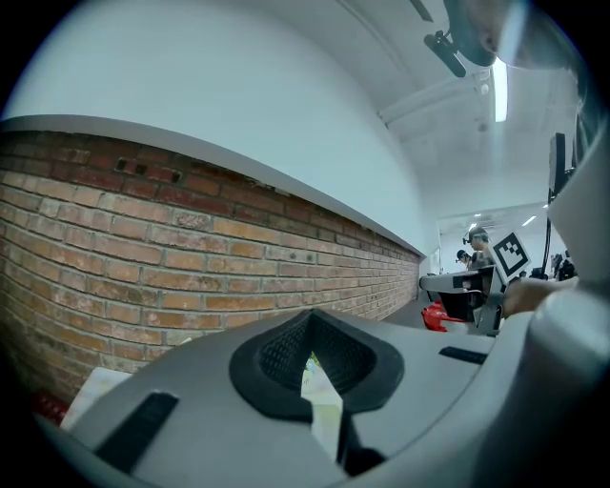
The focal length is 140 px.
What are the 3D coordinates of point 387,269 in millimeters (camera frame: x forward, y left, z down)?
(1150, -695, 242)

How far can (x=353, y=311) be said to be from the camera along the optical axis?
0.786 metres

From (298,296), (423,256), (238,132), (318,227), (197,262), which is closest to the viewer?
(238,132)

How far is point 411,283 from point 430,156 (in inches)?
87.39

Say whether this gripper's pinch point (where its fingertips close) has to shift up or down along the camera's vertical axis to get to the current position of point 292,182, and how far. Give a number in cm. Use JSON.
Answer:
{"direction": "up", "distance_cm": 24.4}

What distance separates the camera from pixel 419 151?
1.815 metres

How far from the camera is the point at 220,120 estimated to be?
276mm

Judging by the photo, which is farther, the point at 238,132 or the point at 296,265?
the point at 296,265

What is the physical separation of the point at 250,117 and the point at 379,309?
1.363 meters

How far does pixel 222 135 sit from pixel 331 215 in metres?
0.567

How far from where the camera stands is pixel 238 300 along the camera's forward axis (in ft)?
1.363

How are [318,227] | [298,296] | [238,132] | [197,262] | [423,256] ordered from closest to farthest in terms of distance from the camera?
[238,132] → [197,262] → [298,296] → [318,227] → [423,256]

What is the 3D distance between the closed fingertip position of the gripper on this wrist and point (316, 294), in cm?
54.6

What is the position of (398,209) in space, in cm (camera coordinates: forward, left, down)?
(107.0, -76.1, -27.0)

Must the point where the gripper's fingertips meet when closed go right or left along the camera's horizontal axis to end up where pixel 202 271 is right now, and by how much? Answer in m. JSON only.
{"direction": "left", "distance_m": 0.312}

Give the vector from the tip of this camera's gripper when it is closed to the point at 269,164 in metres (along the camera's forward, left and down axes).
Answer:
(0.256, 0.115, -0.268)

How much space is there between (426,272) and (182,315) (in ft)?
9.788

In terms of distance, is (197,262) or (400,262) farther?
(400,262)

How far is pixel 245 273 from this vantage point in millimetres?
440

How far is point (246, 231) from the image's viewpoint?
0.454 meters

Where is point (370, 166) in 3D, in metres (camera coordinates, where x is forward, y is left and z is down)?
(0.790, -0.387, -0.466)

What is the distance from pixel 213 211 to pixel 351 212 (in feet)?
1.829

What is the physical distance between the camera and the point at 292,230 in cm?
56.7

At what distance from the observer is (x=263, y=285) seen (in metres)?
0.475

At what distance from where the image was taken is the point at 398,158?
1.359m

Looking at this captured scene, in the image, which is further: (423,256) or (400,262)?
(423,256)

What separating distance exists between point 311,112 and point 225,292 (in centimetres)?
76.6
